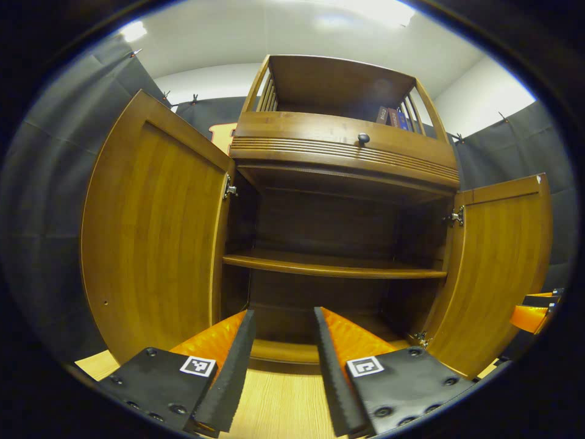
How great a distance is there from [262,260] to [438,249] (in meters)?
0.456

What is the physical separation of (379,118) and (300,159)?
0.485m

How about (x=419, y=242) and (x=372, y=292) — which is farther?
(x=372, y=292)

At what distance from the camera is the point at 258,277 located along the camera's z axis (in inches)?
27.20

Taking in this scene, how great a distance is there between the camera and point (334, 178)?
0.412m

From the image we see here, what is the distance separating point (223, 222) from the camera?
392 mm

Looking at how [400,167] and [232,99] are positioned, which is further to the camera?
[232,99]

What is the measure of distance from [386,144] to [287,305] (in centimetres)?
70.0

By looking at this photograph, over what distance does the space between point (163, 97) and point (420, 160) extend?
1377mm

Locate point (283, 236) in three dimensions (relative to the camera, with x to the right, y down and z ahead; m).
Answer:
(-0.031, 0.070, 0.683)

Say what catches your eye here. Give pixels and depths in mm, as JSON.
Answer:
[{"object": "round knob", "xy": [363, 139], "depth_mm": 368}, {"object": "wooden shoe cabinet", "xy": [343, 152], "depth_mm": 381}]

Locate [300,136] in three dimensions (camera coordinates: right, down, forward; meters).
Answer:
(0.018, -0.203, 0.389)

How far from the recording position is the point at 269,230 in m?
0.680

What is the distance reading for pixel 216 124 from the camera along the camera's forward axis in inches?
37.02

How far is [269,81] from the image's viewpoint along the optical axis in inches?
22.18

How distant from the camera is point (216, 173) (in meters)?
0.359

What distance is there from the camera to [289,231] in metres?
0.684

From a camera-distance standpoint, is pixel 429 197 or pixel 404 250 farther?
pixel 404 250
